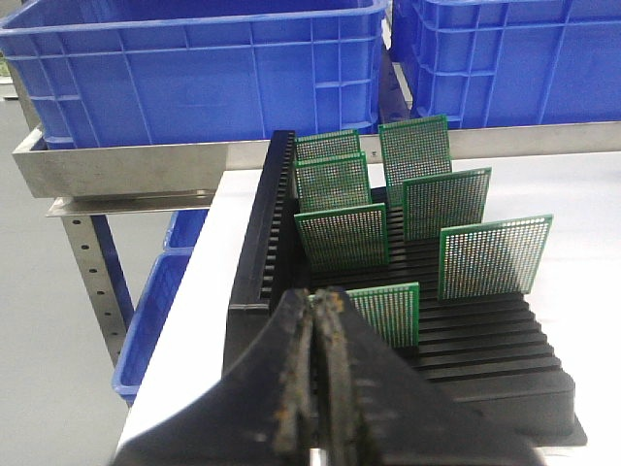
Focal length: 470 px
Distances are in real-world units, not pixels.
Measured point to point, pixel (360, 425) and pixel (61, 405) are 1.358 meters apart.
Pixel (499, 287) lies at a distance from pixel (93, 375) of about 1.233 meters.
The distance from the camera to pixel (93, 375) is 1.261 meters.
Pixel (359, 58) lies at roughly 0.523 meters from the camera.
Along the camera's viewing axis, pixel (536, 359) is 0.268 meters out.
